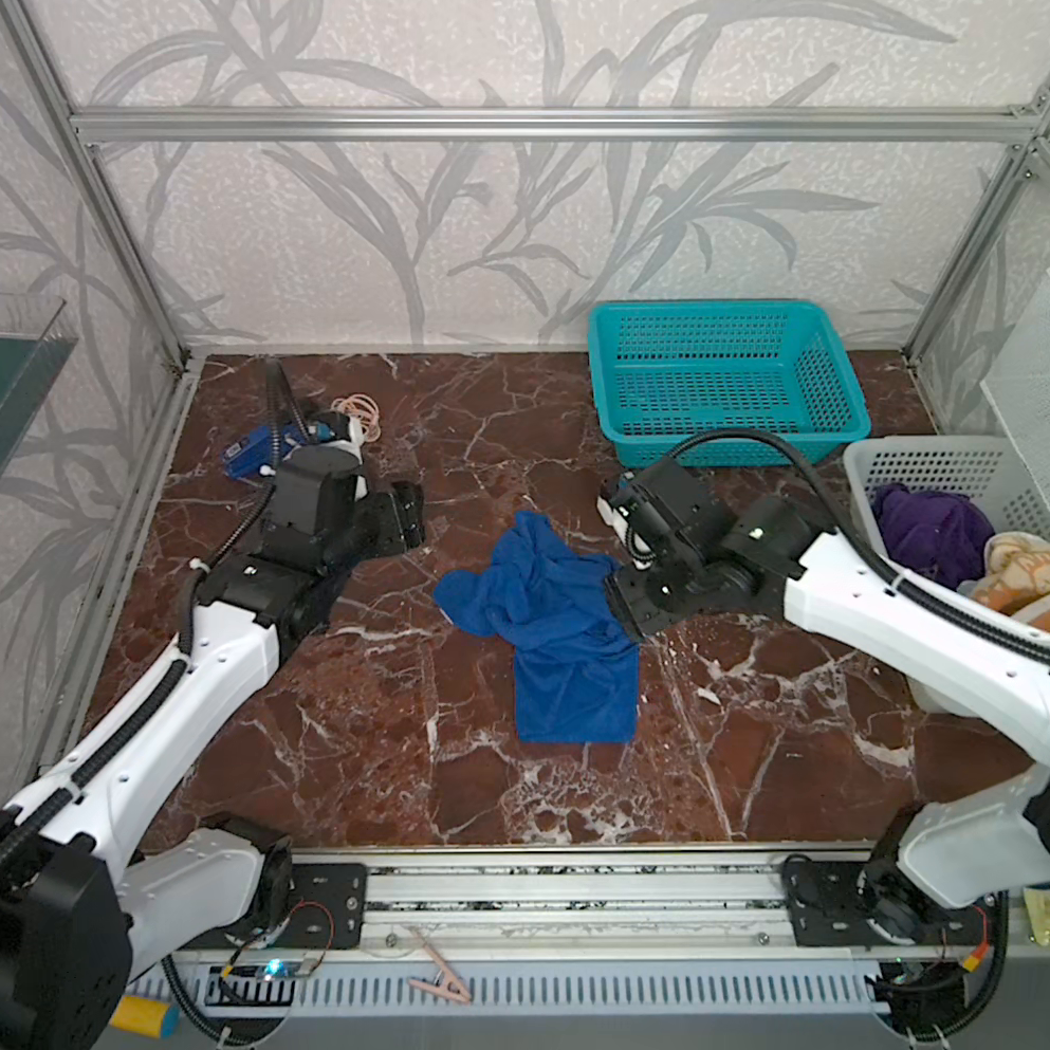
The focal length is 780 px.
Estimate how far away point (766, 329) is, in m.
1.19
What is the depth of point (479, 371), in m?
1.23
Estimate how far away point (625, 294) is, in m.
1.22
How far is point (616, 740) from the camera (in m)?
0.86
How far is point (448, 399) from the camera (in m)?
1.19
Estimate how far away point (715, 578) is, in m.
0.57
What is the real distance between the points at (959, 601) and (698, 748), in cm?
44.5
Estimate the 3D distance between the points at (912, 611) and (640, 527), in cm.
21.3
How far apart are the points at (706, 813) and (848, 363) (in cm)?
62.6
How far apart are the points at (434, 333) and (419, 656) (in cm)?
54.8
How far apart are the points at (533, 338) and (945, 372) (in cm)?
65.5
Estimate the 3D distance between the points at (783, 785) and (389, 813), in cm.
42.0
